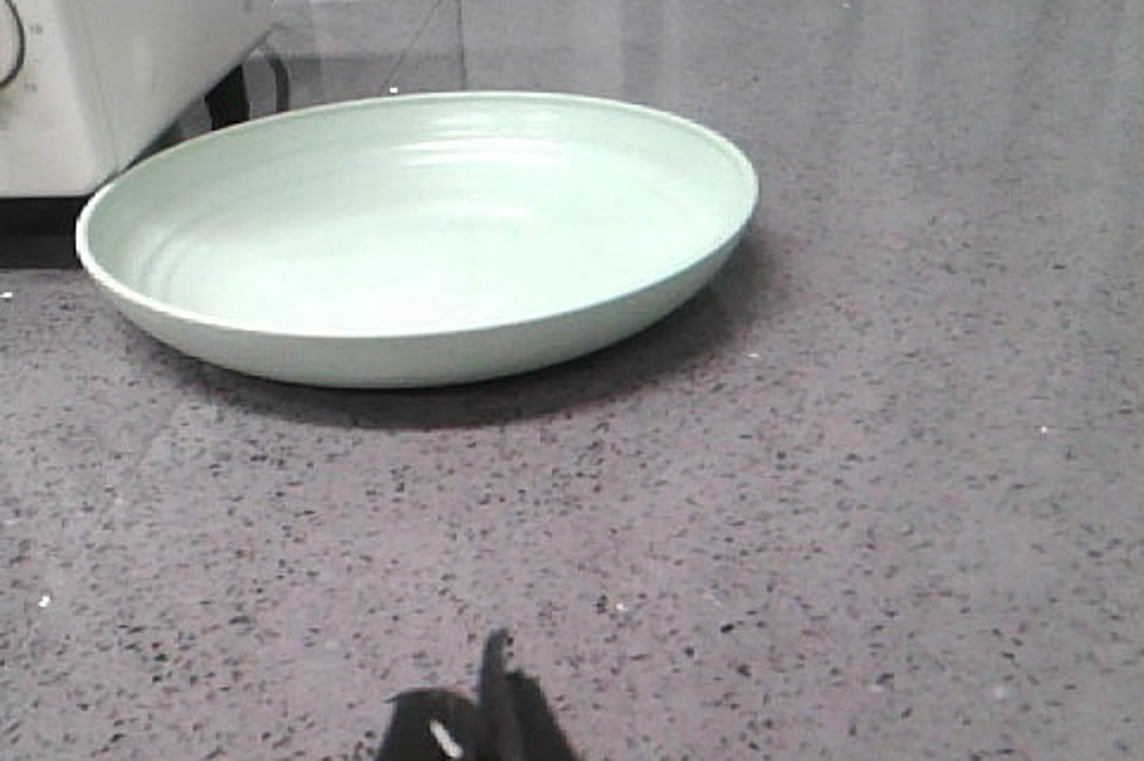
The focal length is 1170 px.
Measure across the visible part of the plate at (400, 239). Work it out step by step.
True size ≈ 17.8 cm
Opposite edges: (82, 256), (743, 226)
Size in pixels = √((743 - 82)² + (256 - 226)²) = 662 px
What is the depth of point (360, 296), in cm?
34.3
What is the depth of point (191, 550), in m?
0.248
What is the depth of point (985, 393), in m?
0.279
